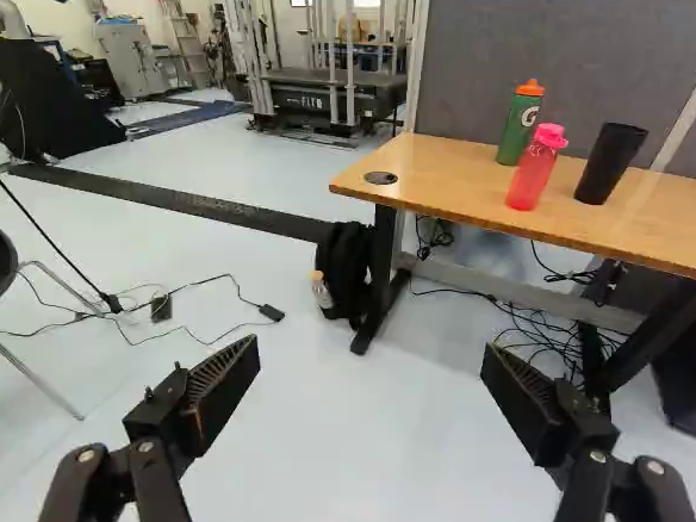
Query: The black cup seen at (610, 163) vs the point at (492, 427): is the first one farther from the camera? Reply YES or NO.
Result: NO
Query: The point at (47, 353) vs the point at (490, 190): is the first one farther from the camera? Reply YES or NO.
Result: YES
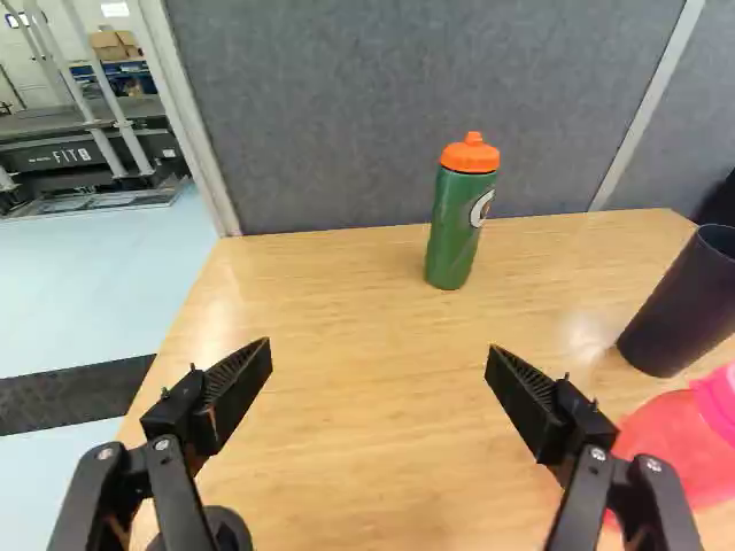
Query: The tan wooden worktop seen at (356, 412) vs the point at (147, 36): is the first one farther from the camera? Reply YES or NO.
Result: NO
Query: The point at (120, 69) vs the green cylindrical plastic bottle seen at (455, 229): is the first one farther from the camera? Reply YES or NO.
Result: YES
